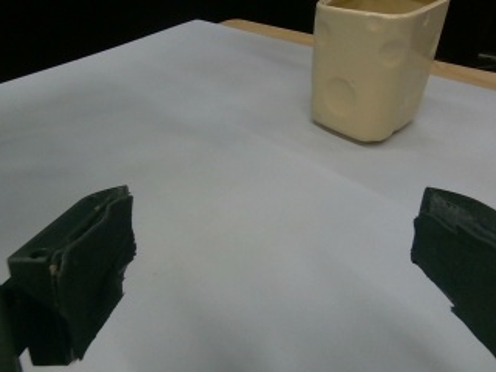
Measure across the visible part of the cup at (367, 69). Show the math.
Actual span: about 9.5 cm
Endpoints: (314, 68), (429, 71)
Apparent span = sqrt((429 - 314)^2 + (71 - 68)^2) = 115 px
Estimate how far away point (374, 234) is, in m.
0.225
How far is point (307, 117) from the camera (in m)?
0.349
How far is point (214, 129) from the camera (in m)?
0.344
